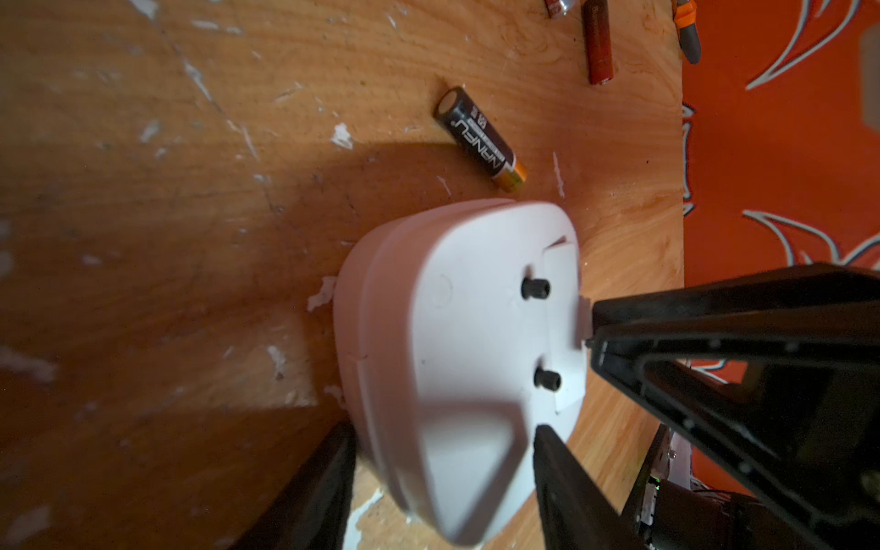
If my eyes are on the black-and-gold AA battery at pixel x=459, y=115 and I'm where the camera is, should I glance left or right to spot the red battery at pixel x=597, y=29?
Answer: Right.
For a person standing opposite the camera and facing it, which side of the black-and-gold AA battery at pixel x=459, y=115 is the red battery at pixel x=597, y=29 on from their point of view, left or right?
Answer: Left.
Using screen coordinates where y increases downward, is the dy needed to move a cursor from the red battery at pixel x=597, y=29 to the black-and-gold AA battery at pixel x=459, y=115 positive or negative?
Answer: Positive.
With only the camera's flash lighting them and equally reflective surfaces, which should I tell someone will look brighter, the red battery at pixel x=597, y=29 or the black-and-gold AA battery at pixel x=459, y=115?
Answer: The black-and-gold AA battery.
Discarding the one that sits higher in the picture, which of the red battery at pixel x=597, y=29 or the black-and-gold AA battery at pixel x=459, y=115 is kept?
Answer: The black-and-gold AA battery.
